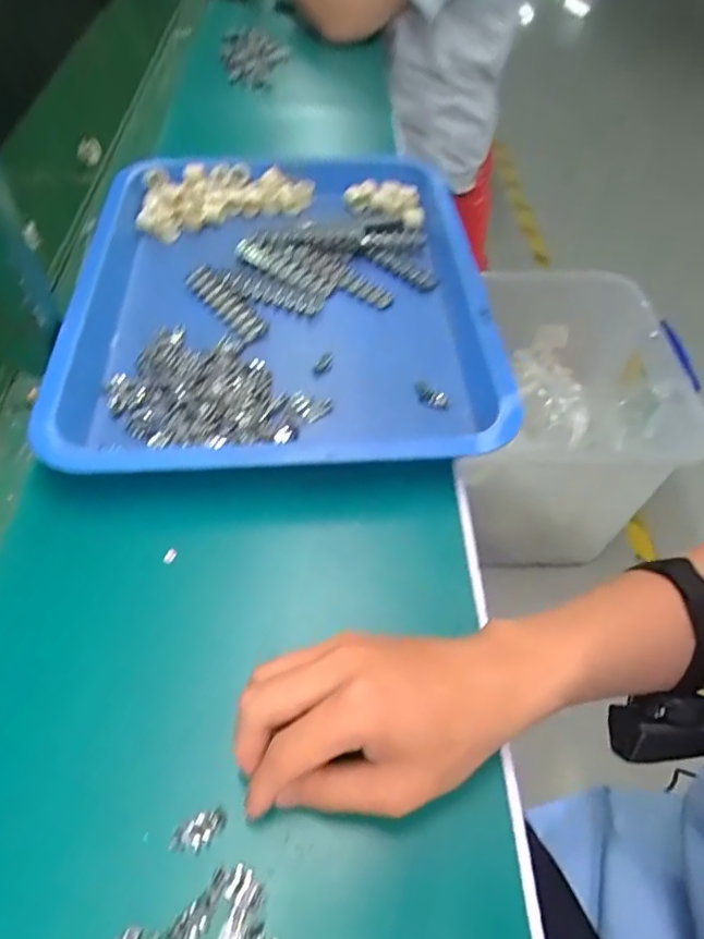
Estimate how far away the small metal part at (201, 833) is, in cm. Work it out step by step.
Opposite edges: (170, 849), (225, 812)
Physical size ~ 3.2 cm
Size in pixels = sqrt((225 - 170)**2 + (849 - 812)**2) = 66 px
Focal length ~ 620 px
Distance from the camera = focal length * physical size / size in pixels = 620 * 3.2 / 66 = 30.1 cm
